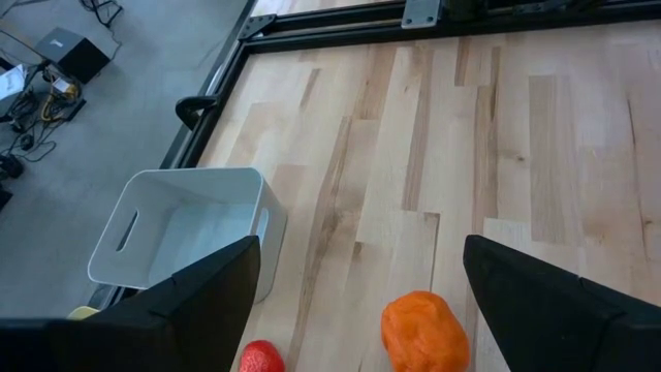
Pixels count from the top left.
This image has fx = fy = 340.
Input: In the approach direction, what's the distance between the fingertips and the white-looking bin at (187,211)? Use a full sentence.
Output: Measured along the approach axis, the fingertips are short of the white-looking bin at (187,211) by 32.9 centimeters.
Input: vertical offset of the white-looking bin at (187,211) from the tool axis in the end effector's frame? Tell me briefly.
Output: Move 13.2 centimeters down.
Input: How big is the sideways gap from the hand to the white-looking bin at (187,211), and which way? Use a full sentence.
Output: The horizontal offset in the image from the tool tip to the white-looking bin at (187,211) is 21.5 centimeters to the left.
